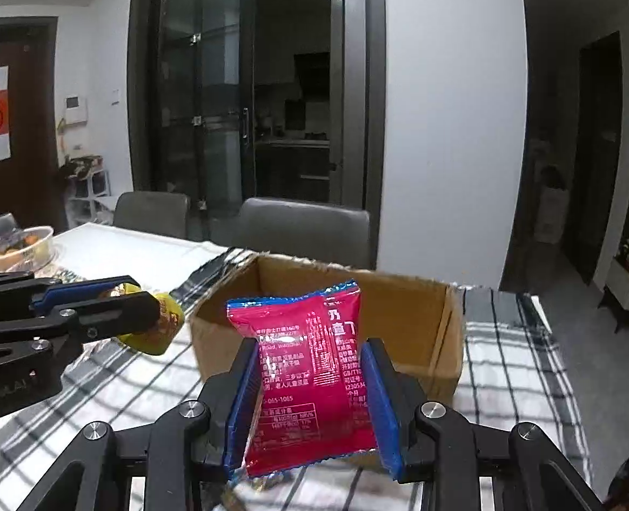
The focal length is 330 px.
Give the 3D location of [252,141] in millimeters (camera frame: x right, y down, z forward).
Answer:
(-322, -589, 1637)

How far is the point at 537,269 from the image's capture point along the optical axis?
7.639 feet

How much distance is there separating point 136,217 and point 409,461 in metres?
1.10

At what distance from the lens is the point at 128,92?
1665mm

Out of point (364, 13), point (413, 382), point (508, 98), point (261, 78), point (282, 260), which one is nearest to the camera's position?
point (413, 382)

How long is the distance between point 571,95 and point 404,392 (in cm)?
372.7

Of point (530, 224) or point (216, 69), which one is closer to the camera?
point (216, 69)

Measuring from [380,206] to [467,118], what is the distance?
1.784 ft

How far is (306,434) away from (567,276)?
2.99 metres

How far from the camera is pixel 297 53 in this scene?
3.24 metres

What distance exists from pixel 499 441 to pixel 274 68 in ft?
13.19

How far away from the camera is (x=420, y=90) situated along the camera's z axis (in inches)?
46.29

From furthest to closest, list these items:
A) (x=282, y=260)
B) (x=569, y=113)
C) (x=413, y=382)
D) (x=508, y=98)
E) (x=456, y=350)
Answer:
(x=569, y=113), (x=508, y=98), (x=282, y=260), (x=456, y=350), (x=413, y=382)

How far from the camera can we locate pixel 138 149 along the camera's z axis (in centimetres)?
184.2

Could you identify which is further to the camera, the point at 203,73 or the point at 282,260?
the point at 203,73

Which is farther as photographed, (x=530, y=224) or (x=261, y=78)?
(x=261, y=78)

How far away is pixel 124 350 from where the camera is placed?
1.446 feet

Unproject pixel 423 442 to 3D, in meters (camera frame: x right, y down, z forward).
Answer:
(0.026, 0.044, 0.067)

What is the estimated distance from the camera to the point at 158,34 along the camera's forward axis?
5.101ft

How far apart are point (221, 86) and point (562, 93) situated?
10.481ft

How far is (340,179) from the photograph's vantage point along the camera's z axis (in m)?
1.69

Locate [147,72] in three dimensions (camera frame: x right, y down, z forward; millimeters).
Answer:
(-1052, -1164, 1686)

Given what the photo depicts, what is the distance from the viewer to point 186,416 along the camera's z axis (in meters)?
0.07
